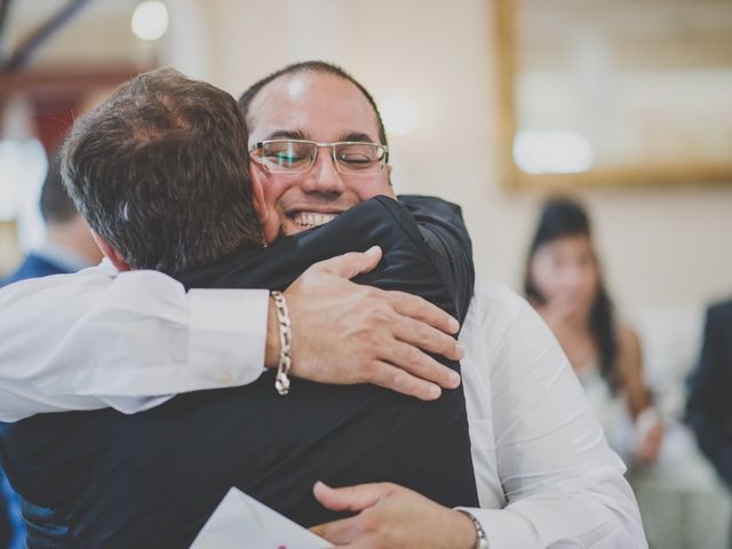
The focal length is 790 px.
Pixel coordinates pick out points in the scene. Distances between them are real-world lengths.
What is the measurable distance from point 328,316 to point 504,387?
0.47 m

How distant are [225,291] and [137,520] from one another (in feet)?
1.04

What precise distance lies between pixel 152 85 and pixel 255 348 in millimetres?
390

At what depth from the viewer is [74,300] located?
3.53 feet

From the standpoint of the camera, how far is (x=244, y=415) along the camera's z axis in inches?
39.8

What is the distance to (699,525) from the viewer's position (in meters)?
3.16

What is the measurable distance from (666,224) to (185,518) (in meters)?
4.45

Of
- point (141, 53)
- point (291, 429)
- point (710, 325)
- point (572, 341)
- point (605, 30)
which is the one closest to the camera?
point (291, 429)

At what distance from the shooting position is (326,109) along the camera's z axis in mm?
1615

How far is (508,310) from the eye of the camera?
1.46 m

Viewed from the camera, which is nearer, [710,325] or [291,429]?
[291,429]

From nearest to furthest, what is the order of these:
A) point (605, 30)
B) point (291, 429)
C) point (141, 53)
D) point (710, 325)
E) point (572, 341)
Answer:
point (291, 429) < point (710, 325) < point (572, 341) < point (605, 30) < point (141, 53)

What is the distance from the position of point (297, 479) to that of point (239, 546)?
0.12 metres

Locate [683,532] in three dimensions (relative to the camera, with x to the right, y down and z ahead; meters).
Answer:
(1.29, 1.05, 3.19)

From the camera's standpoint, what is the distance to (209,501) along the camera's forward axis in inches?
39.4

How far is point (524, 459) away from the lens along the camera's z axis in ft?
4.44

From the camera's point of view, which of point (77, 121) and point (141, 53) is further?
point (141, 53)

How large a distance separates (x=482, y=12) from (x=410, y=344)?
435 centimetres

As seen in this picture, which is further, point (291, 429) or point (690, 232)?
point (690, 232)

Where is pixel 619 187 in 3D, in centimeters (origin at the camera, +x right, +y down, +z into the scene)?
(156, -54, 484)

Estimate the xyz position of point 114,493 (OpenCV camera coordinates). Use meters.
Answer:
(-0.32, 0.28, 1.01)

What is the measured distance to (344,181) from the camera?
1.60 meters

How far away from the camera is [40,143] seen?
8.10m
